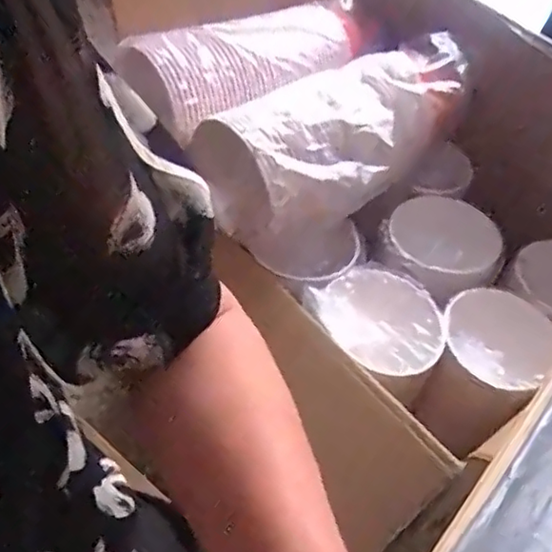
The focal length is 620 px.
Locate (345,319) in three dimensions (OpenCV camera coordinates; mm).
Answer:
(88, 54, 775)

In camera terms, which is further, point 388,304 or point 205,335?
point 388,304

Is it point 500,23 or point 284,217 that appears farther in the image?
point 500,23

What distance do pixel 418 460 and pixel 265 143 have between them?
398mm

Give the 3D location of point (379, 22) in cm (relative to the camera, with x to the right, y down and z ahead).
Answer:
(15.8, -38.7, 96.1)

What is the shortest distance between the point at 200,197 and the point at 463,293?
59.9cm

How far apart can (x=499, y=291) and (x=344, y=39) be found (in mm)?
418

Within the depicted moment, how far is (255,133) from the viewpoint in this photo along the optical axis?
71.3 centimetres

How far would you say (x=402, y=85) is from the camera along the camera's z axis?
821 mm

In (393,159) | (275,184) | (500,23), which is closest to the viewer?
(275,184)

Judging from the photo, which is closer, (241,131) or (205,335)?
(205,335)

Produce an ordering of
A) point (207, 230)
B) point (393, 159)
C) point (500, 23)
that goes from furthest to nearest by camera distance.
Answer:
point (500, 23), point (393, 159), point (207, 230)

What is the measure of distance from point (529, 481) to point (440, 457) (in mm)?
231

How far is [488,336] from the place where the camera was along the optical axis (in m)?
0.809

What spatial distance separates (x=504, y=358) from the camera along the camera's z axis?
0.792 m

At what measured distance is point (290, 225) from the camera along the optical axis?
0.788 m

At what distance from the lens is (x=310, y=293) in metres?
0.782

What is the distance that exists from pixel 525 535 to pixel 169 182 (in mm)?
339

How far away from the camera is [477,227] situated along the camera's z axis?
2.969 feet

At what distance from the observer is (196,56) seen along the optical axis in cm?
78.4

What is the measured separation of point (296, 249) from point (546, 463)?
440 mm

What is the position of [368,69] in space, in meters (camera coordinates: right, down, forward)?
(0.122, -0.271, 0.823)

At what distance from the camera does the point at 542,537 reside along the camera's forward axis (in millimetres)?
429
